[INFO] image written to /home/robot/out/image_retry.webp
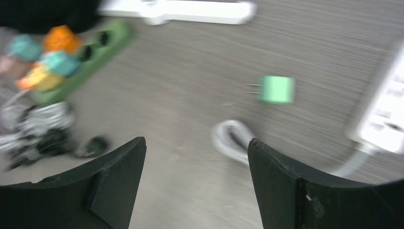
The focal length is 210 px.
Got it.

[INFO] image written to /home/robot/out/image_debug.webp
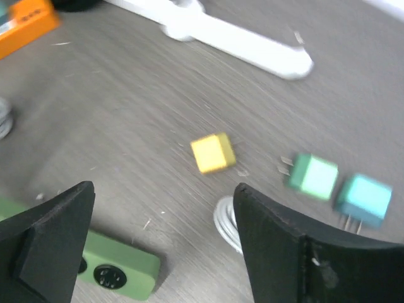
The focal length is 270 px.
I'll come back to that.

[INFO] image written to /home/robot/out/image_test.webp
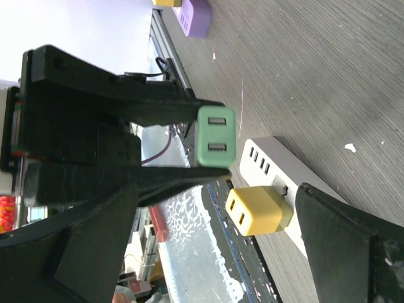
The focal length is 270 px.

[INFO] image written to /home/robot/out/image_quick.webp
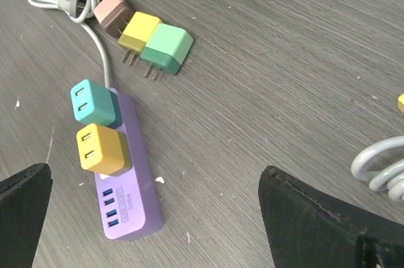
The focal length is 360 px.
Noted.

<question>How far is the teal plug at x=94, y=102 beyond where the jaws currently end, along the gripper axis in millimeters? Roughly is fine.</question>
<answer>156 millimeters</answer>
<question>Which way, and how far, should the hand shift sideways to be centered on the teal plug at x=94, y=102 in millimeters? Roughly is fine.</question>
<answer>Left: 58 millimeters</answer>
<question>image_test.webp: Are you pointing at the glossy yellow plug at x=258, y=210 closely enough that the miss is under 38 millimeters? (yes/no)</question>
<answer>No</answer>
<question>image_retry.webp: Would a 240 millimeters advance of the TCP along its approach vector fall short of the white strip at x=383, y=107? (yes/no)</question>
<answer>No</answer>
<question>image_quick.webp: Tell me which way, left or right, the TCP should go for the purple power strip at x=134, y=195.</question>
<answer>Left</answer>
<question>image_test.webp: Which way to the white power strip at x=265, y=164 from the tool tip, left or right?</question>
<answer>Right</answer>
